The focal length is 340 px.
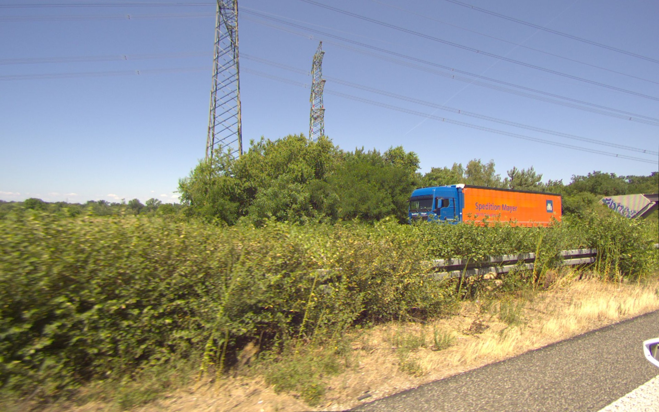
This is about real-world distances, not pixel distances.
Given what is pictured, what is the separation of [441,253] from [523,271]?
218 centimetres

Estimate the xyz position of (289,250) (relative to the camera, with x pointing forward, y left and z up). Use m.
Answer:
(3.65, 0.45, -0.44)

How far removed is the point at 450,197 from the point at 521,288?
17.9 m

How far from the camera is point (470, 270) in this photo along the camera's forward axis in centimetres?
555

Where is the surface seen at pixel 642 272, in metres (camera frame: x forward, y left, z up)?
(7.61, -6.99, -1.39)

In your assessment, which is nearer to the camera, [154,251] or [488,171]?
[154,251]

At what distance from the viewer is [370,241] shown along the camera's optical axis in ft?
15.7

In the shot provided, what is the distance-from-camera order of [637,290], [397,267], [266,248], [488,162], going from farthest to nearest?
[488,162] → [637,290] → [397,267] → [266,248]

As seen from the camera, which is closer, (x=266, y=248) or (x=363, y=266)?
(x=266, y=248)

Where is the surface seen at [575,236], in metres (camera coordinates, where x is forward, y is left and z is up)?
(7.32, -5.27, -0.59)

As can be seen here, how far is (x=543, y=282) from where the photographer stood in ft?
19.9

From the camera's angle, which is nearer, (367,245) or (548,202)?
(367,245)

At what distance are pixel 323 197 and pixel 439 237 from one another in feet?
81.5

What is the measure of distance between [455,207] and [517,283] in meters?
18.5

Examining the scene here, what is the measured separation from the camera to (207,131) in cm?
4267

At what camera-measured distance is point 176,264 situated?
3122 mm

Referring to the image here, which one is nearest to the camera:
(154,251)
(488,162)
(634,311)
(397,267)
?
(154,251)

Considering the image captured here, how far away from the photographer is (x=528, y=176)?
159 feet

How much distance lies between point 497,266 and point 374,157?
36809 millimetres

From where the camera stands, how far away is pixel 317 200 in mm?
30534

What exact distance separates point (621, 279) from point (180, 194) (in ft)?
99.7

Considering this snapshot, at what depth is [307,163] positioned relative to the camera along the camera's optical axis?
35019mm

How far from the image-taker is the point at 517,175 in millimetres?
49859
